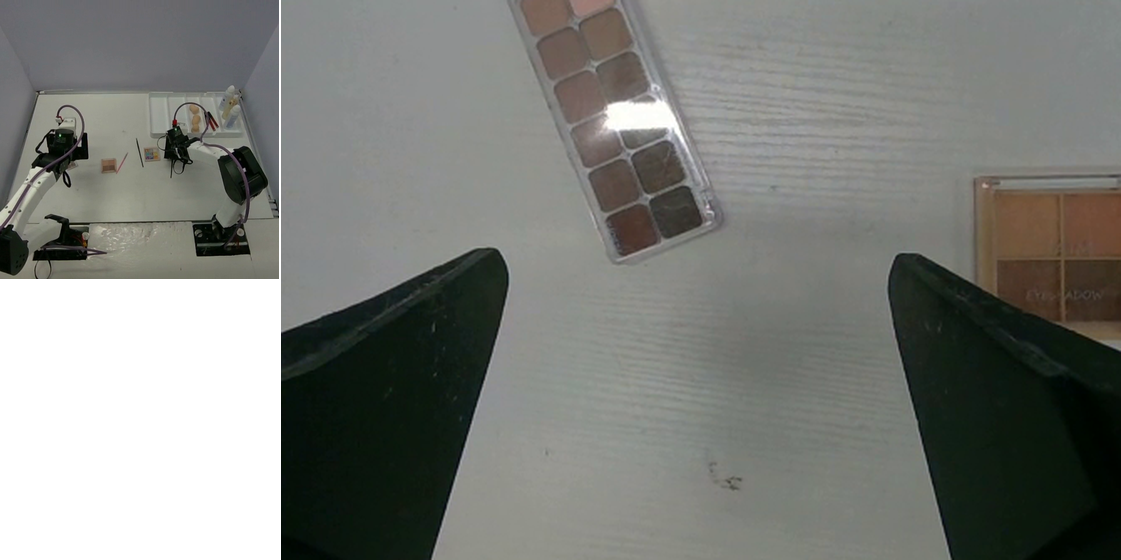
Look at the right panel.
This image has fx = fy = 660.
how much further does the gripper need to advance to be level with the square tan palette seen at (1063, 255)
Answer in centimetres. The square tan palette seen at (1063, 255) is 6.6 cm ahead.
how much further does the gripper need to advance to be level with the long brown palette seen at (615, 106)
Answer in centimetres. The long brown palette seen at (615, 106) is 12.7 cm ahead.
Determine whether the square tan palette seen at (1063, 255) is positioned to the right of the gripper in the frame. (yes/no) Yes.
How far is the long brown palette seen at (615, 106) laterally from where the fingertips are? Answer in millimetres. About 42 mm to the left.
